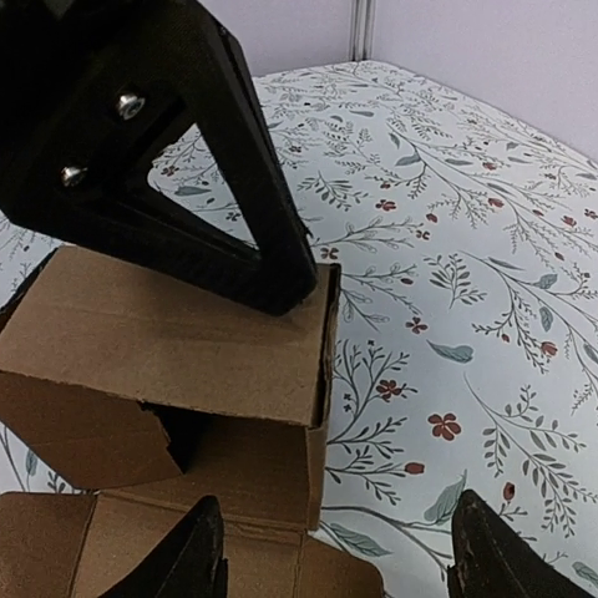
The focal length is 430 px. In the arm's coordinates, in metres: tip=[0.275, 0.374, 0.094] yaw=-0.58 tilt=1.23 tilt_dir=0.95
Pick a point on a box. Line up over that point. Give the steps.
Box: pixel (132, 376)
Going straight down, the gripper lands at: (317, 568)
Error right in the image ~ -0.054 m
Error up in the image ~ 0.029 m
Image right, in the arm's axes = (cos(yaw), sin(yaw)) = (cos(-0.58), sin(-0.58)) = (0.836, -0.548)
Image up, in the arm's axes = (-sin(yaw), cos(yaw)) = (0.548, 0.836)
Move = error right * image right + error up * image up = -0.054 * (0.836, -0.548) + 0.029 * (0.548, 0.836) = (-0.029, 0.054) m
New position = tip + move = (0.275, 0.374) + (-0.029, 0.054) = (0.246, 0.428) m
Distance to move = sqrt((-0.029)**2 + 0.054**2) = 0.061 m
Already lined up (within 0.02 m)? 0.061 >= 0.02, so no
